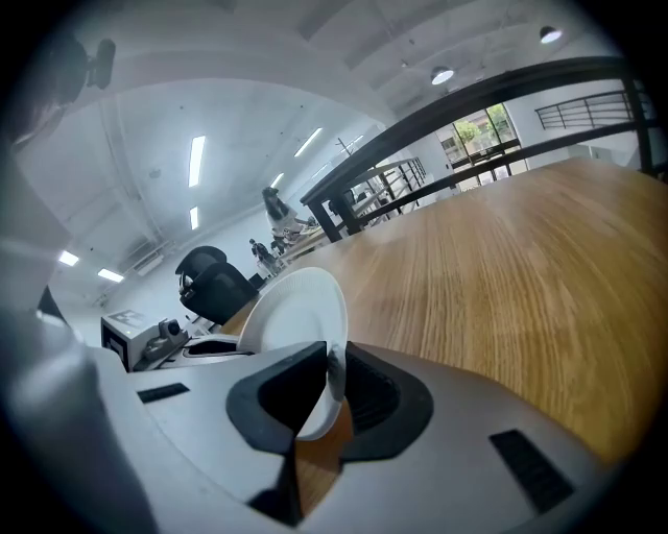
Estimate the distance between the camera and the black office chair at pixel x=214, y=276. 59.0 cm
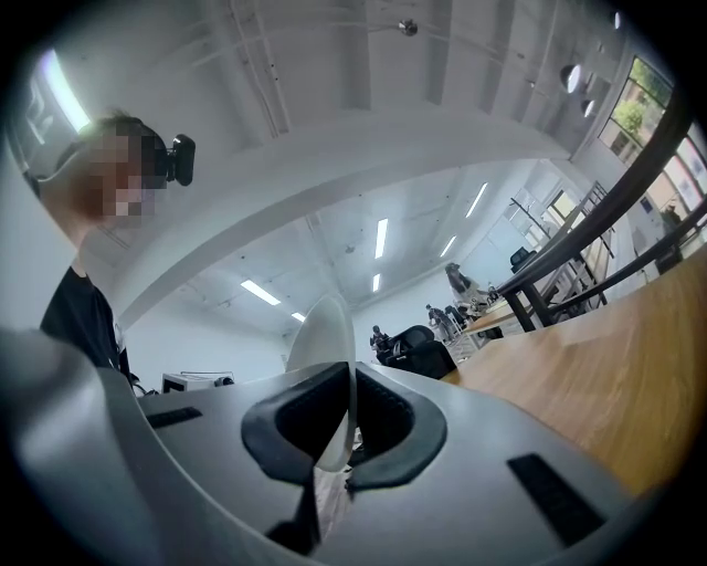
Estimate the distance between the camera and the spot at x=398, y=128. 149.3 cm
